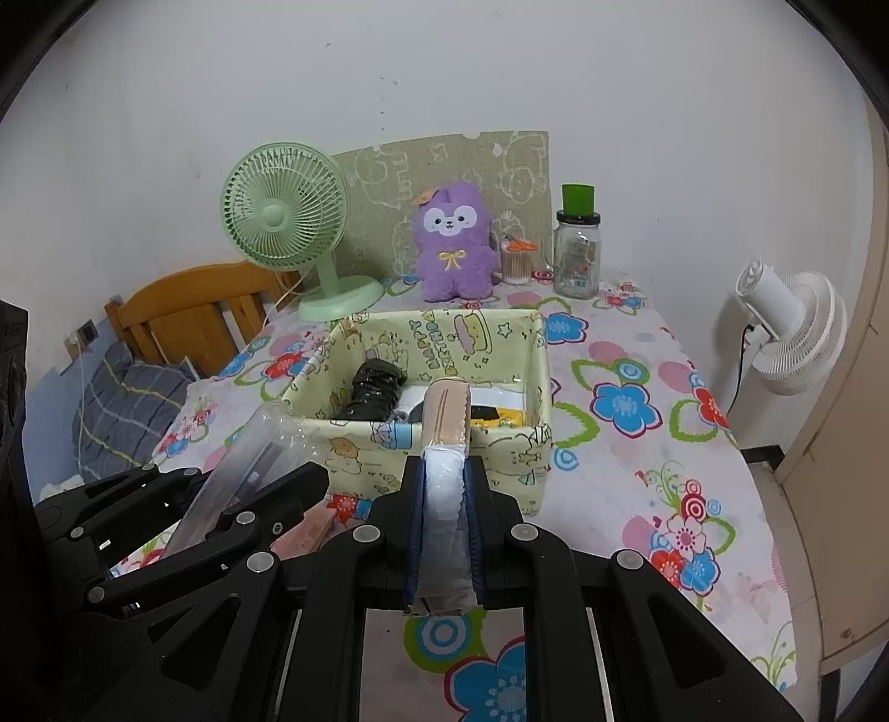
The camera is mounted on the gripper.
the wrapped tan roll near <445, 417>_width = 0.7 inches.
